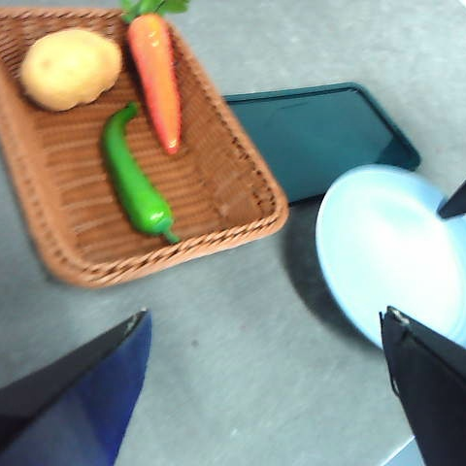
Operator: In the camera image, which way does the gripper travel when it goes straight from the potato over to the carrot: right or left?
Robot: right
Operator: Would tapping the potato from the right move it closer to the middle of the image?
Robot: no
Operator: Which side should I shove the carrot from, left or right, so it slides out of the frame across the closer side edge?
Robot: right
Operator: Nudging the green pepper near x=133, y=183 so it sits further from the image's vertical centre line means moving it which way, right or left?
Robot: left
